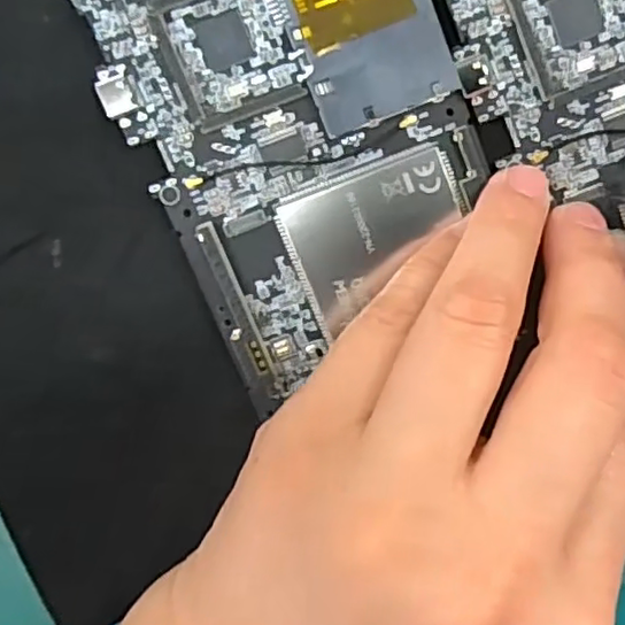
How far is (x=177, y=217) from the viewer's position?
17.0 cm

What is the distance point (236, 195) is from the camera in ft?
0.553

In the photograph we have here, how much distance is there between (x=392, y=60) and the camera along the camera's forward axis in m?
0.156

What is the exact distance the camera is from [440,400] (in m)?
0.125

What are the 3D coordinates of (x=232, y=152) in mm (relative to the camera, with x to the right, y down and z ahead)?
(-17, -37, 167)

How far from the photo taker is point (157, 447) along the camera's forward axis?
189mm

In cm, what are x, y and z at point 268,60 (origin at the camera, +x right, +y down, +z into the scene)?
(-0.9, -5.7, 16.2)

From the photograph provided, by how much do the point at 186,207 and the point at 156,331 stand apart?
0.033 m

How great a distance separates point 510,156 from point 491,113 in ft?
0.036

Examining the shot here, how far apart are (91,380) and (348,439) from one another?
8.3cm

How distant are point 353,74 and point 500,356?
7.3cm

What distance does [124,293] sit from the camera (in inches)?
7.19

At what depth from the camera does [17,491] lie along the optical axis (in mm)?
194

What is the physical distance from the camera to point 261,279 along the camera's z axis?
0.172 m

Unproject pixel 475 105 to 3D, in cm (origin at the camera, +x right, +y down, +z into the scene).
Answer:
(3.8, -4.8, 15.9)

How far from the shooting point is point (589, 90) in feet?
0.503
